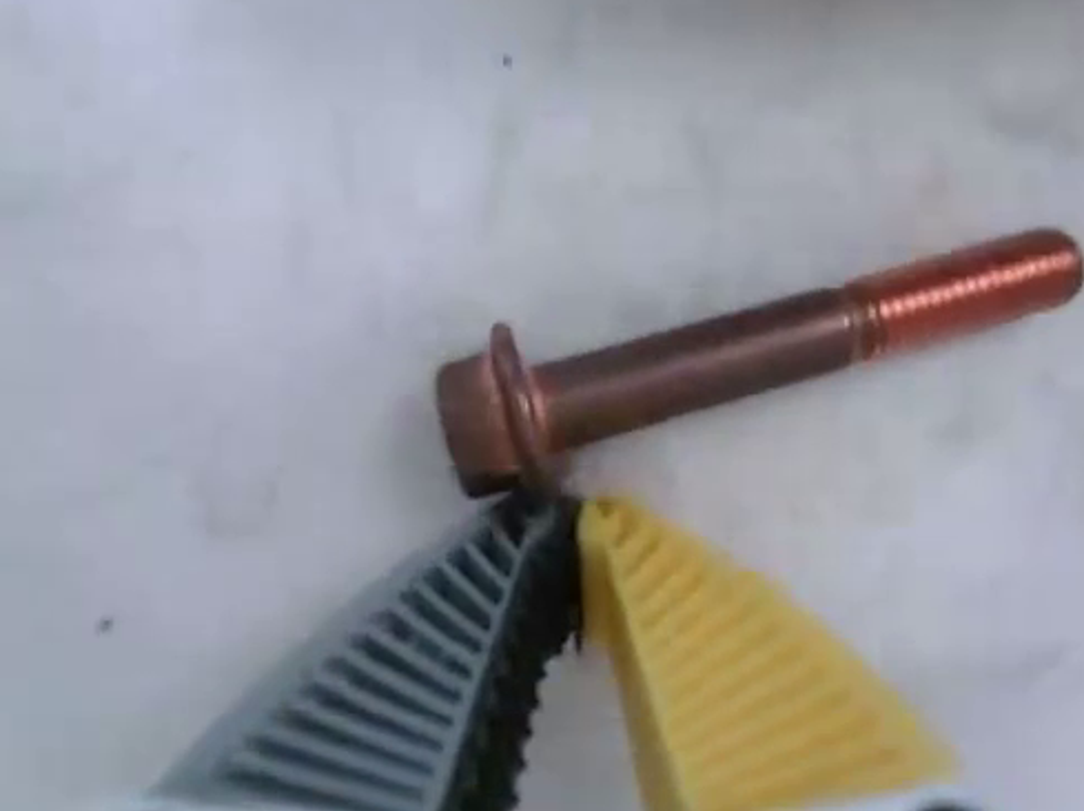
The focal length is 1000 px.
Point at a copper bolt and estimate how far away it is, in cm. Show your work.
Pixel: (754, 357)
Endpoints: (443, 429), (1039, 228)
Apparent span = √((1039 - 443)² + (429 - 228)²) = 629 px
Physical span ≈ 8.3 cm
Distance from the camera = focal length × physical span / apparent span = 1000 × 8.3 / 629 = 13.2 cm
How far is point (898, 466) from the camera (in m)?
0.138
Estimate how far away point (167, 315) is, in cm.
12.3
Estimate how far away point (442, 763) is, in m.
0.084
